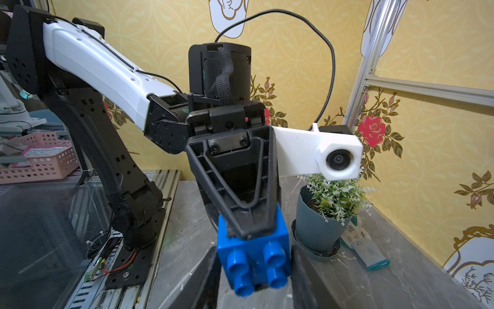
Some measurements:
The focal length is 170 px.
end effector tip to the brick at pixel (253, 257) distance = 1.6 centimeters.
